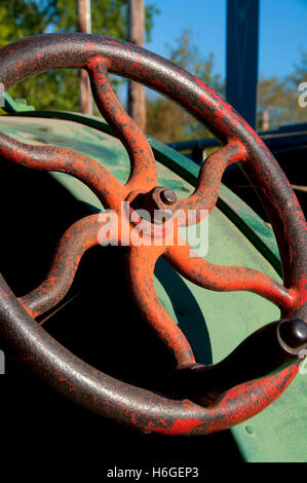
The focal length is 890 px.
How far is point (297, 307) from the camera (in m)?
0.868
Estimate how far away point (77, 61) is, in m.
0.857
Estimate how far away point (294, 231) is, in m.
0.903
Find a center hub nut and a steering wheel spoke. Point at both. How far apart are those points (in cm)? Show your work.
Center hub nut: at (157, 203), depth ≈ 79.9 cm
Steering wheel spoke: at (123, 127), depth ≈ 86.9 cm
Gap in the image plane ≈ 8.4 cm
Depth gap = 86.9 − 79.9 = 7.0 cm
Distance = √(gap in the image plane² + depth gap²) = √(8.4² + 7.0²) = 10.9 cm
